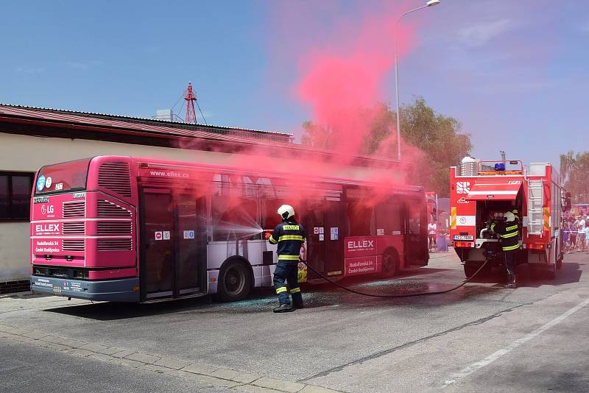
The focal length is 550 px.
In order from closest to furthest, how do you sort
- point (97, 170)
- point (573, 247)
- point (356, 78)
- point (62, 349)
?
1. point (62, 349)
2. point (97, 170)
3. point (356, 78)
4. point (573, 247)

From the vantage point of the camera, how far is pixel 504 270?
53.4 ft

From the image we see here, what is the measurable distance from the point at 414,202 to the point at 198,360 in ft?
36.4

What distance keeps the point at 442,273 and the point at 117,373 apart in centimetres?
1239

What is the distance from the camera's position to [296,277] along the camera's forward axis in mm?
10125

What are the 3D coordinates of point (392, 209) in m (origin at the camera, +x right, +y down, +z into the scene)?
(2.75, 0.36, 15.45)

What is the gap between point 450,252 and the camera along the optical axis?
88.7 ft

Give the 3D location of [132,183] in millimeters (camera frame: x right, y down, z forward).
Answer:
(-2857, -228, 9688)

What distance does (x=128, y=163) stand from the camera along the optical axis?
9688 millimetres

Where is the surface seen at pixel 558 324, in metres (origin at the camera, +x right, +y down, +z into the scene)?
(3.89, 1.89, 8.07)

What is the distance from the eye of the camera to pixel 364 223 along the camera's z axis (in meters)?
14.5

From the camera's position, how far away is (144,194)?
32.3ft

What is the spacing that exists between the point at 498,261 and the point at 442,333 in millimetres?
7524

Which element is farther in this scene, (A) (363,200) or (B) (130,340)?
(A) (363,200)

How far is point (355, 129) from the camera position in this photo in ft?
48.3

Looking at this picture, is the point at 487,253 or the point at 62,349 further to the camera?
the point at 487,253

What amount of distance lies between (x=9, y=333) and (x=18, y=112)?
23.9 ft

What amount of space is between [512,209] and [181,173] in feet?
26.3

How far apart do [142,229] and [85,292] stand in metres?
1.41

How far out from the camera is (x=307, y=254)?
42.1ft

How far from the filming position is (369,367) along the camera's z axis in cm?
594

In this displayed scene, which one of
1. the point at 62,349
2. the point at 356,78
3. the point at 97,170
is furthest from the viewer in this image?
the point at 356,78
